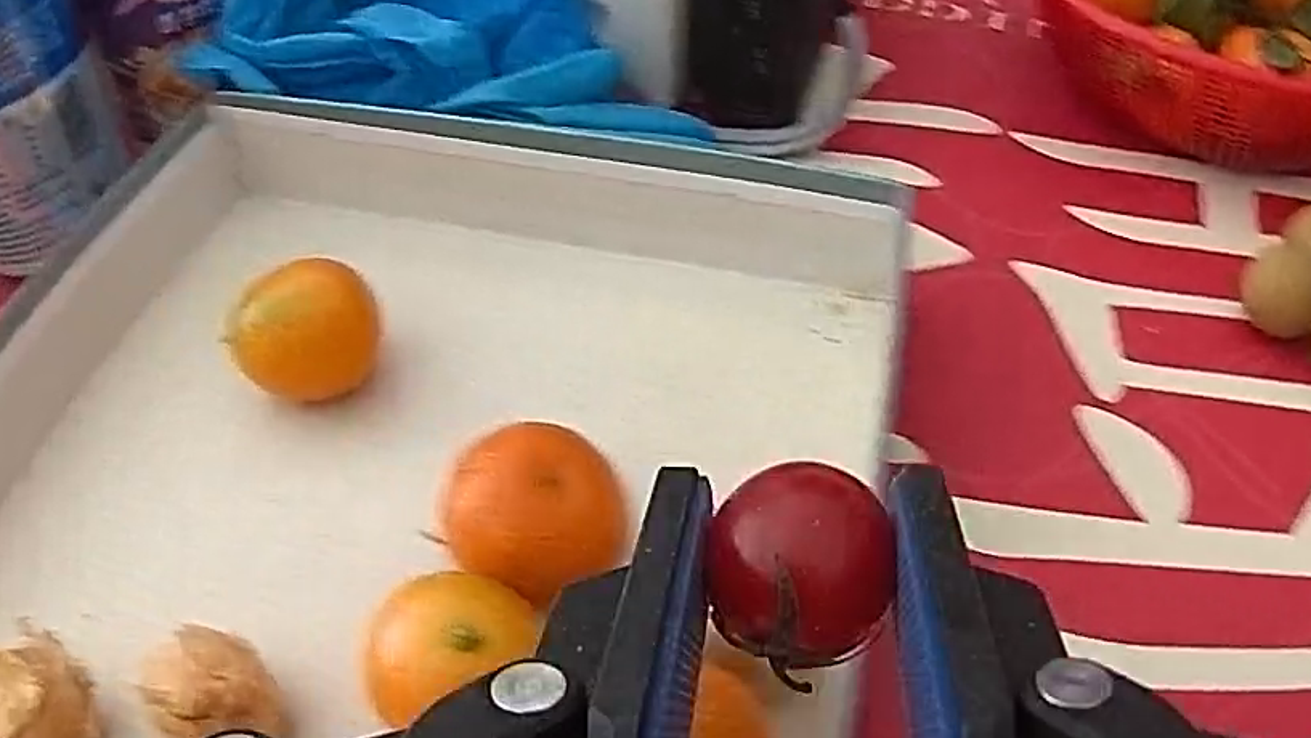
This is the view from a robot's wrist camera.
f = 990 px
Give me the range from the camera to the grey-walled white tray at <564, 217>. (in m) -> The grey-walled white tray at <564, 217> sits about 0.257m away.
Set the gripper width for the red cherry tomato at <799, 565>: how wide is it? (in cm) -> It measures about 2.4cm.
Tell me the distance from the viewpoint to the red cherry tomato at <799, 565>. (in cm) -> Somewhere near 10.5cm.
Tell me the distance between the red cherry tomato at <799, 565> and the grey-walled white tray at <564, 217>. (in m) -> Roughly 0.170m in a straight line.
